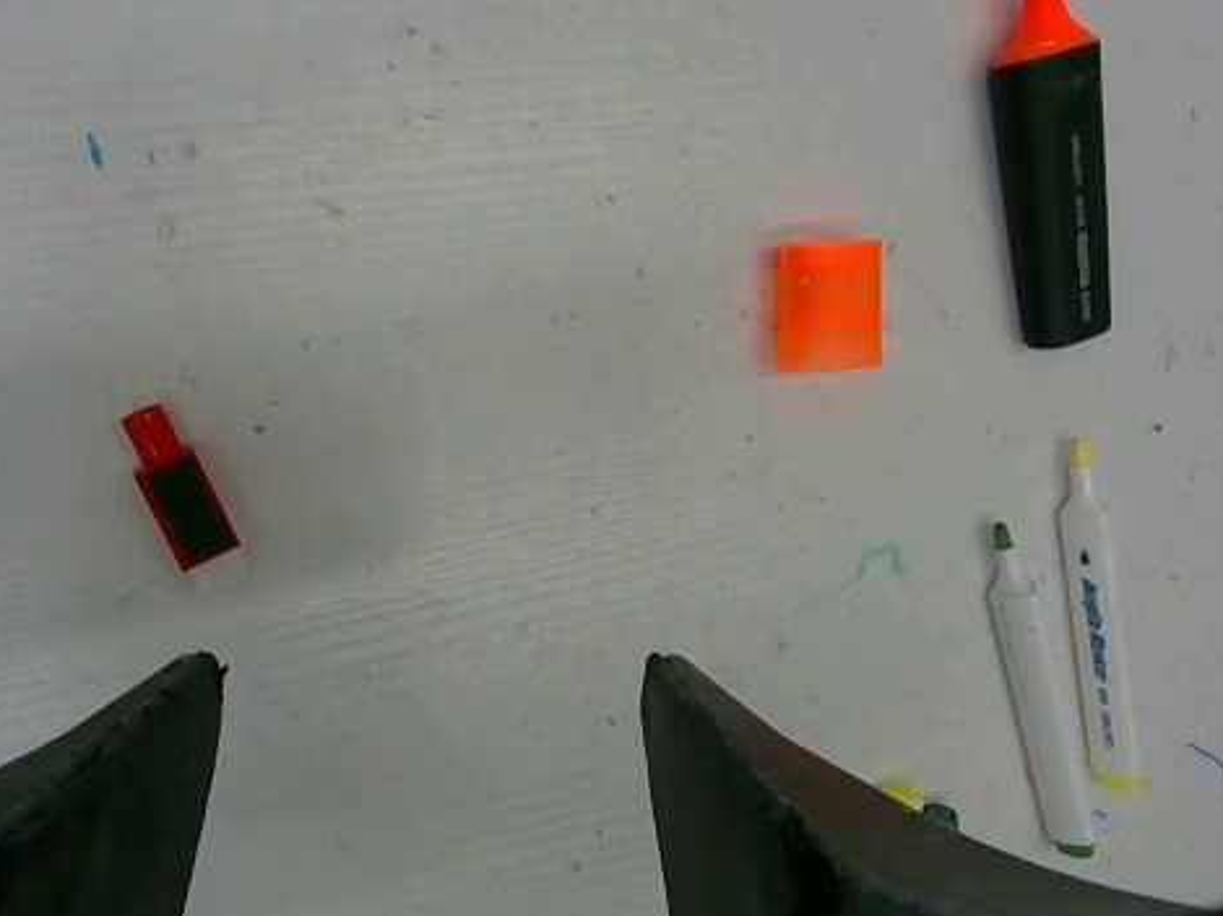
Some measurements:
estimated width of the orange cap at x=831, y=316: 2.5 centimeters.
